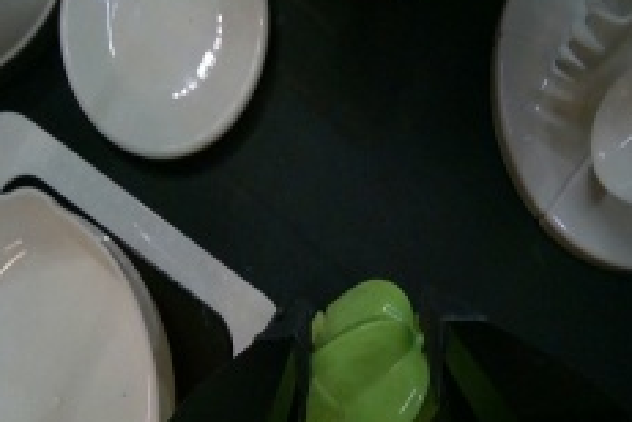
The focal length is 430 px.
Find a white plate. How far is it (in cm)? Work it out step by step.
Position in the image: (162, 26)
Opposite edges: (61, 36), (266, 36)
Apparent size = 266 - 61 = 205 px
Real size ≈ 10.1 cm
Depth = focal length · real size / apparent size = 430 · 10.1 / 205 = 21.2 cm
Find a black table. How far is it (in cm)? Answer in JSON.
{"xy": [373, 176], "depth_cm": 20.8}
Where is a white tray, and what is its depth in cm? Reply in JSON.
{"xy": [75, 327], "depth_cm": 18.8}
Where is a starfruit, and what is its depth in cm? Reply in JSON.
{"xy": [357, 387], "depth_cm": 13.8}
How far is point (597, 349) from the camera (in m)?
0.20
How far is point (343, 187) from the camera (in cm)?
20.7
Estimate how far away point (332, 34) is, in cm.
21.4
